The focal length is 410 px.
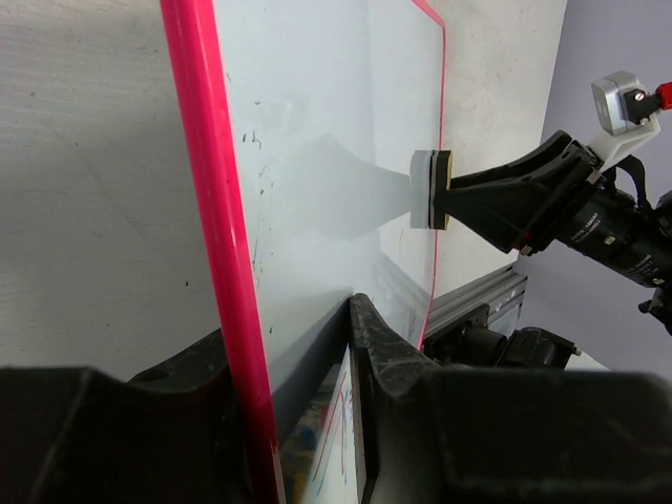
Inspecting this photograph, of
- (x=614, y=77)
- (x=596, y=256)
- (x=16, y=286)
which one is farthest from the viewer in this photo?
(x=596, y=256)

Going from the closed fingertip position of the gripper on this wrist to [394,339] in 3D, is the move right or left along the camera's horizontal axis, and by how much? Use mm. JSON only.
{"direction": "right", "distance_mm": 21}

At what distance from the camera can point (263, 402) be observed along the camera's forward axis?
84 millimetres

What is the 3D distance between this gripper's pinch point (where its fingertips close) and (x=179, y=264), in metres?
0.132

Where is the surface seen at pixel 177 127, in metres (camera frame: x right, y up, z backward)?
(-0.084, 0.072, -0.230)

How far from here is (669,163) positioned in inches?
25.45

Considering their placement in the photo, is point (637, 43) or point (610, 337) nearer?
point (637, 43)

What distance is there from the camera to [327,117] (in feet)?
0.401

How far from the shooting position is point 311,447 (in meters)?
0.126

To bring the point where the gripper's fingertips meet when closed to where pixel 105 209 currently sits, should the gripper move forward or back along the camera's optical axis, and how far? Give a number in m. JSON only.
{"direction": "forward", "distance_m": 0.062}

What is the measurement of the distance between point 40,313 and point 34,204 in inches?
2.11

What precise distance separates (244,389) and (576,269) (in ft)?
2.755

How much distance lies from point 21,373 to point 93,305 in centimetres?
20.8

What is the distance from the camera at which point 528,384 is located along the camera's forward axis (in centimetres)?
3.3

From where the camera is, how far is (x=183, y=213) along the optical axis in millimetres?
244

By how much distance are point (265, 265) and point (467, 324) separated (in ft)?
1.930

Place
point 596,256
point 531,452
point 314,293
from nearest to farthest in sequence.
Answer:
point 531,452 → point 314,293 → point 596,256

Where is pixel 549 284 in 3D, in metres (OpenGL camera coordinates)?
(0.435, -0.055, -0.803)

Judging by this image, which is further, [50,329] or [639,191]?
[639,191]

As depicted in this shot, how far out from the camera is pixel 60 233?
0.198 m

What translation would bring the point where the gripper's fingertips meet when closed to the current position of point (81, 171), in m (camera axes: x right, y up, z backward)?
(-0.115, 0.058, -0.049)

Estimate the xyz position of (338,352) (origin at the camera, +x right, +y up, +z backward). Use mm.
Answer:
(4, -34, -144)

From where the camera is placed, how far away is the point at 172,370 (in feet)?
0.257

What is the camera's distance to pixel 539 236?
35.4 centimetres

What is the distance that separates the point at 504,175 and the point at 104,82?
13.20 inches

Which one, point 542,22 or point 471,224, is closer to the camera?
point 471,224

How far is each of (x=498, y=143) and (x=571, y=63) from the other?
0.943 ft
